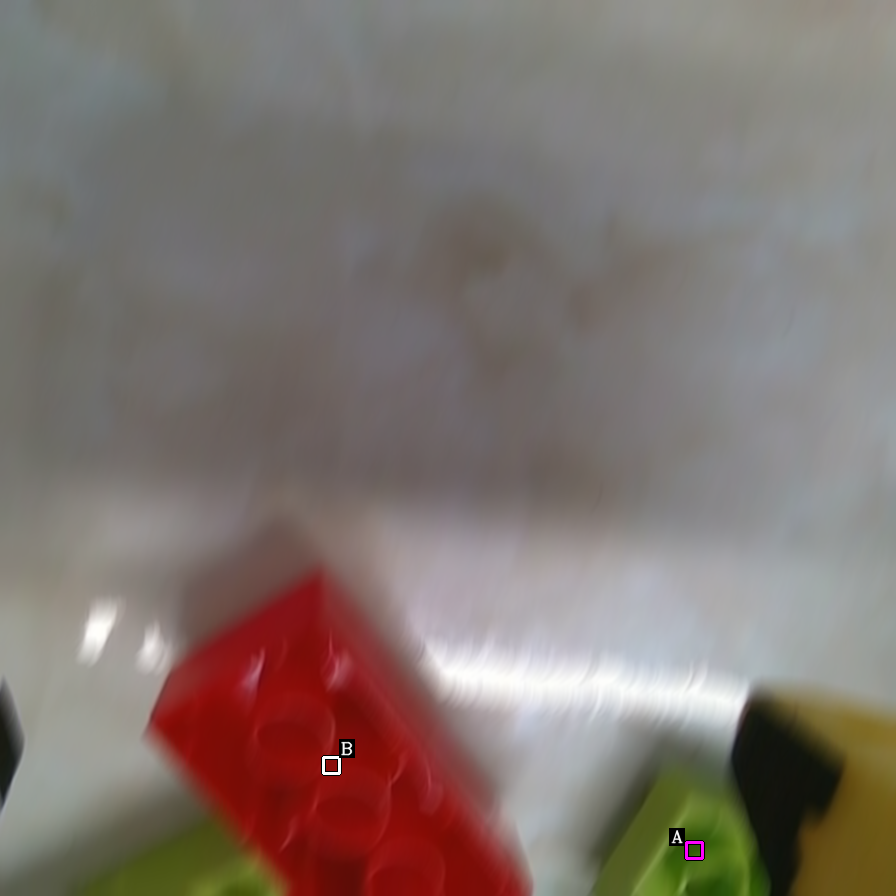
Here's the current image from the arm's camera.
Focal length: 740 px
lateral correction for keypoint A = right
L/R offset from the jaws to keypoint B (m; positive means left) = +0.006
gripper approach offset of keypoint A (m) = 0.018
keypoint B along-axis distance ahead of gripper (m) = 0.014
